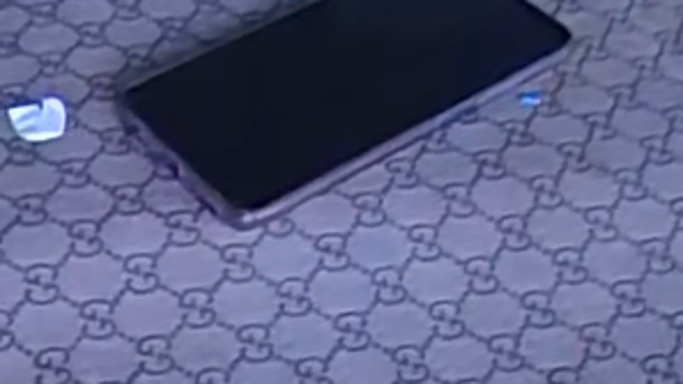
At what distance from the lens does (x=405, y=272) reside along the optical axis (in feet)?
1.37

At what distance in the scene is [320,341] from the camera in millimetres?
403

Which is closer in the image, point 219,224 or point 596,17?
point 219,224

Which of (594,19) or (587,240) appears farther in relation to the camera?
(594,19)

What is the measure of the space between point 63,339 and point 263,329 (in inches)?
2.40

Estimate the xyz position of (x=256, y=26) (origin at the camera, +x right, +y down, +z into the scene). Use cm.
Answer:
(-3.1, -5.9, 47.4)

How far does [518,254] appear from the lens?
0.43 meters

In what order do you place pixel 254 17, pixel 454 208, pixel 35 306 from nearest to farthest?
pixel 35 306
pixel 454 208
pixel 254 17

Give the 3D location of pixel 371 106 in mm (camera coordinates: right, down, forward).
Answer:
(10, -28, 441)

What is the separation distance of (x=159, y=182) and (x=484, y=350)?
11.5 centimetres

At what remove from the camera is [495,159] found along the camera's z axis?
1.456 feet

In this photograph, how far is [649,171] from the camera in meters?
0.45

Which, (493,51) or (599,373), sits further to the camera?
(493,51)

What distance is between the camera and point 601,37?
1.613 feet

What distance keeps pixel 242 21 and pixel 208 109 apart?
0.183 feet

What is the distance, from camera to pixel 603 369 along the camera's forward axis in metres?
0.41

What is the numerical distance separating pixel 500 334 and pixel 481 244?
3.1cm

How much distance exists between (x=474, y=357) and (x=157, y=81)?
0.14 meters

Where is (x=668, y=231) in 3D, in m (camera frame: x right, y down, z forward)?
(0.106, 0.013, 0.439)

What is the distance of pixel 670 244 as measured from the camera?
0.44 meters

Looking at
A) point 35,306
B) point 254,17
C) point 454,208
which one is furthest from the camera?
point 254,17

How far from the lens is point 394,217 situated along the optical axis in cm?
42.6

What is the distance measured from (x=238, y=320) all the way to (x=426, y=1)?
0.15 m
